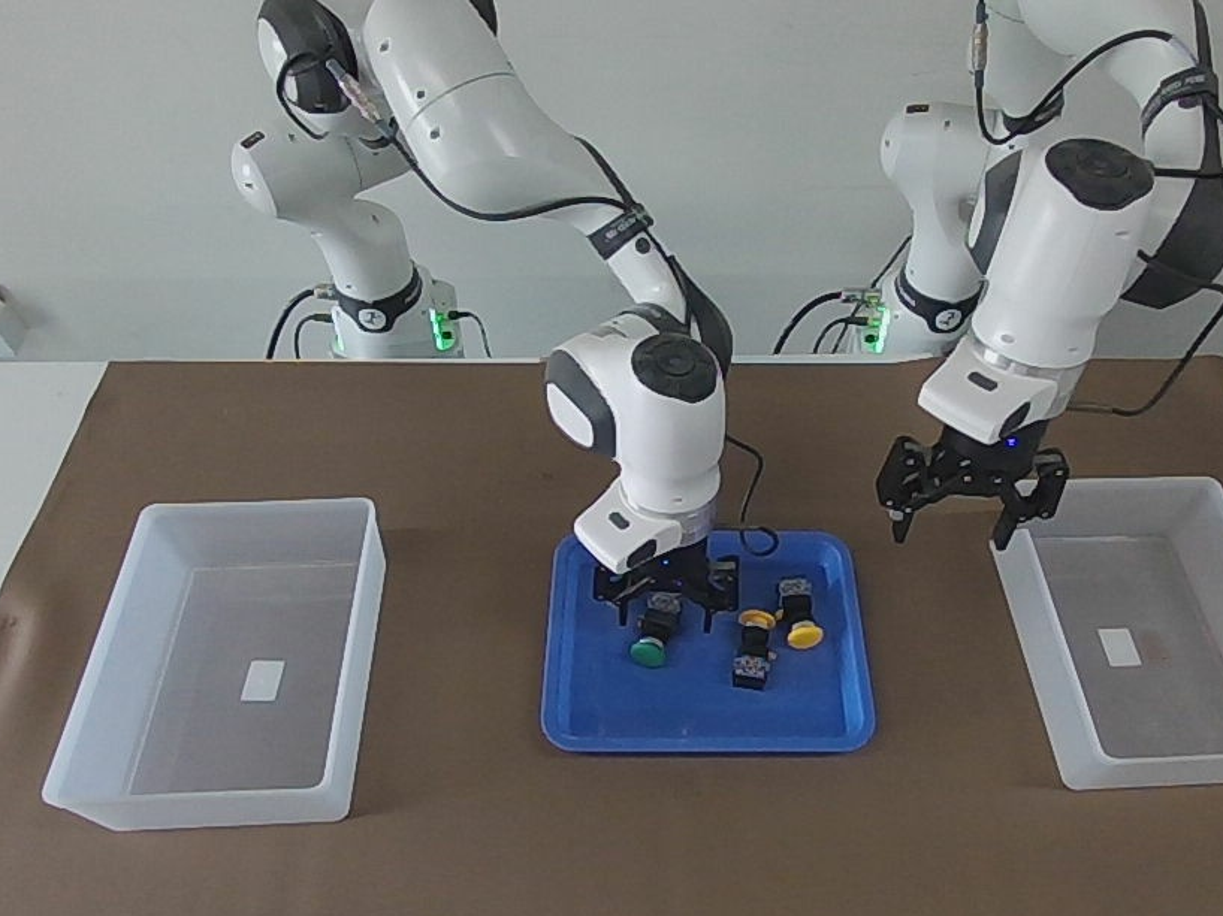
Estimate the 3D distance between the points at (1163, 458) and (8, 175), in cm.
197.3
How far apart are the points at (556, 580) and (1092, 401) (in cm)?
74.7
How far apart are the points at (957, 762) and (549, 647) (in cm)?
43.0
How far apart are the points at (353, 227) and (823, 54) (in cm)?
87.0
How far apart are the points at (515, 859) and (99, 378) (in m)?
0.87
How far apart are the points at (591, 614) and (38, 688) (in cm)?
56.9
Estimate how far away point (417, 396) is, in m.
1.21
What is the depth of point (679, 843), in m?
0.86
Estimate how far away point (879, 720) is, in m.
0.93
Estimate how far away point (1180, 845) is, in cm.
87.8
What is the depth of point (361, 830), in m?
0.87
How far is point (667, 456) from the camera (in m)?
0.73
